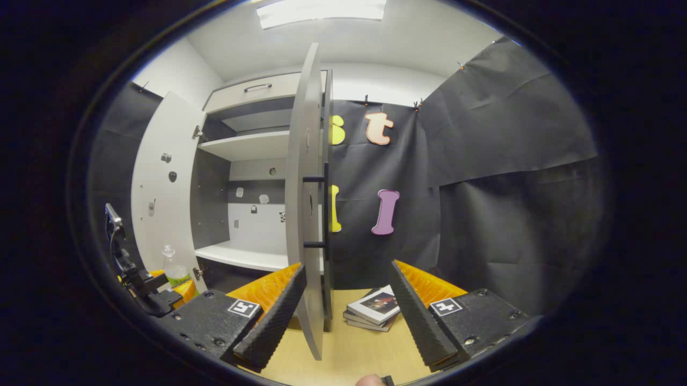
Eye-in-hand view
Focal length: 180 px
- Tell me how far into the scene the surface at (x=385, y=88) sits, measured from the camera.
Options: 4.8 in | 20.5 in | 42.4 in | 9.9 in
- 42.4 in
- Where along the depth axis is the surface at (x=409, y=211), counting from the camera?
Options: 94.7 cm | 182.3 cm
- 94.7 cm
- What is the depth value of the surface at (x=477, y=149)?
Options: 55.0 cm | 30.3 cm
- 55.0 cm
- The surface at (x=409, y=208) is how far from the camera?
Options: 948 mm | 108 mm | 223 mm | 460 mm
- 948 mm
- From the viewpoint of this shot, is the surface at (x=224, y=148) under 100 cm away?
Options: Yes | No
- Yes
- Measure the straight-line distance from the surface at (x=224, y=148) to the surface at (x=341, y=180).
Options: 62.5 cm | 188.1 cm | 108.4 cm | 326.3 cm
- 62.5 cm
